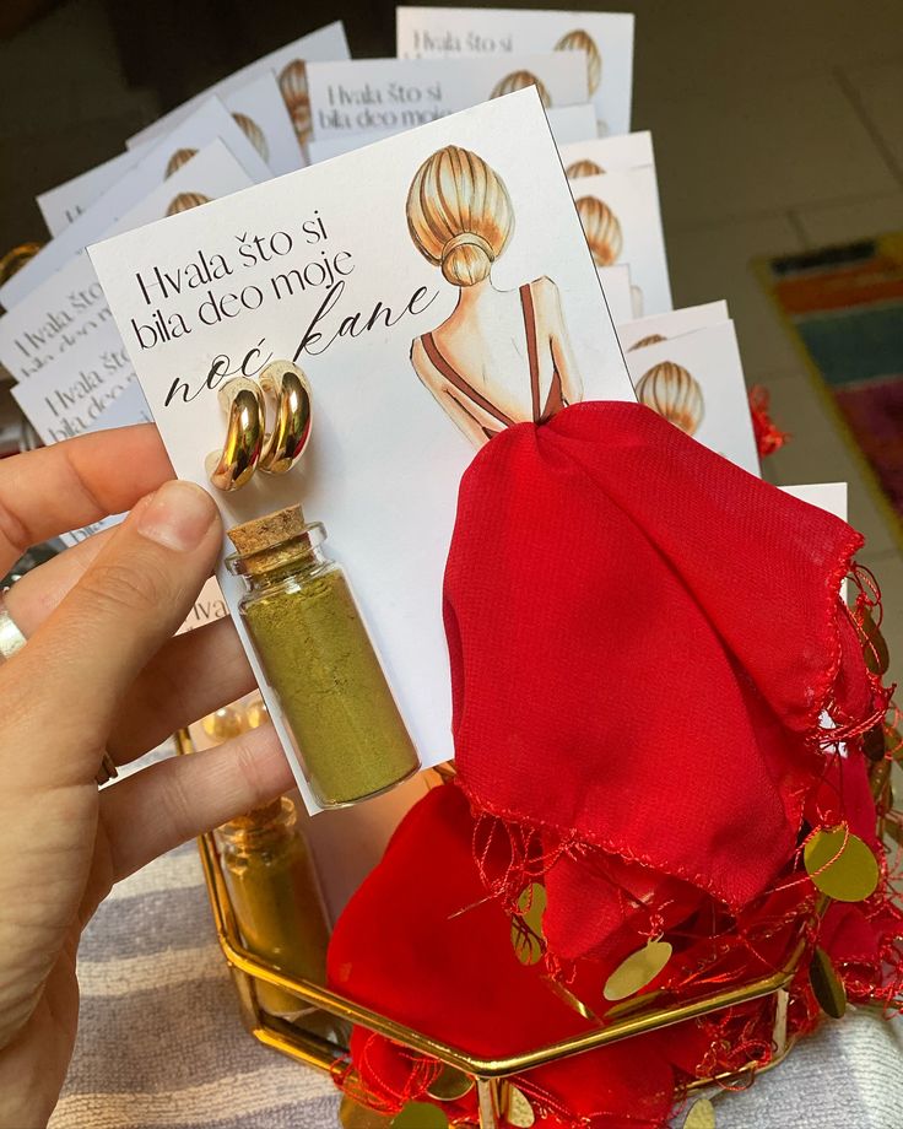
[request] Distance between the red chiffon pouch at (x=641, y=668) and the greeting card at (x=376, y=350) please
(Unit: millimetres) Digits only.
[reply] 75
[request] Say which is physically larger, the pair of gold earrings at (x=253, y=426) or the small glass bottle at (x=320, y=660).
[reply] small glass bottle
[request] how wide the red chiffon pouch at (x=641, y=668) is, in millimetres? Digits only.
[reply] 68
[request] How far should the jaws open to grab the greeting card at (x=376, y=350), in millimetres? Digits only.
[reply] 96
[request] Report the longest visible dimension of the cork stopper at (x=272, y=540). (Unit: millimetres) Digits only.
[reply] 17
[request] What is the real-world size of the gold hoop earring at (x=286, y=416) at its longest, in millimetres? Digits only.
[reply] 20
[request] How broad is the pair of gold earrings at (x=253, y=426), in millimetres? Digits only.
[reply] 17
